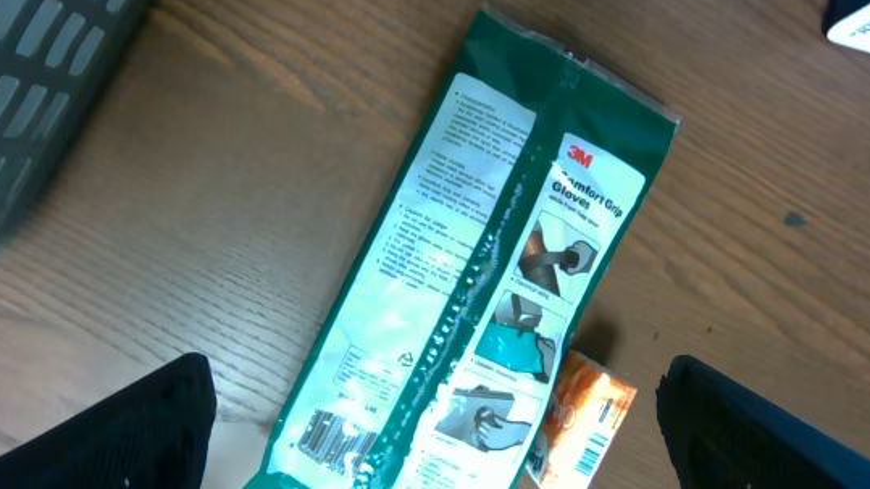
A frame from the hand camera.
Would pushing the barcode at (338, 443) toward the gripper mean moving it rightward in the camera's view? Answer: Yes
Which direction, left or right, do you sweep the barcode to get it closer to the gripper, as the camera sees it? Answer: Right
